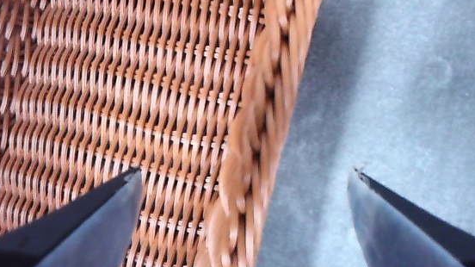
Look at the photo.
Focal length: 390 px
Measure how far the brown wicker basket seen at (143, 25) sits above or below the gripper's centerline in the wrist view. Report lengths in mm. A rough figure will do. -> up 36 mm
How far do I shift left or right to line up with the brown wicker basket? Report lengths in mm. A rough figure will do. -> left 56 mm
Need depth of the brown wicker basket from the camera. Report lengths in mm. A rough figure will do. -> approx. 203 mm
